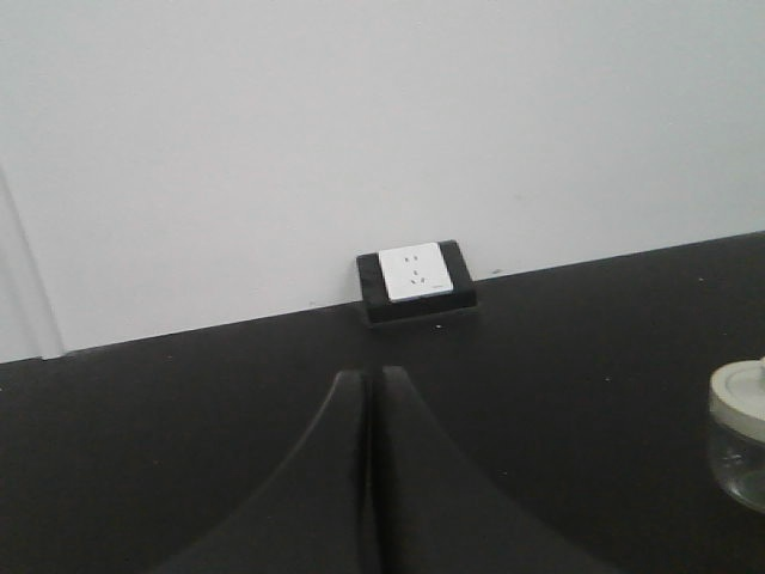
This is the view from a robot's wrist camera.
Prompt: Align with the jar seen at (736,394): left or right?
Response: Going by the photo, right.

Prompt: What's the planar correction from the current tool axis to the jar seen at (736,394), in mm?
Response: You'd move 244 millimeters right and 153 millimeters down.

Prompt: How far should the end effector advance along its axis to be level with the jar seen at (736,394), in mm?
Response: It's 223 millimeters.

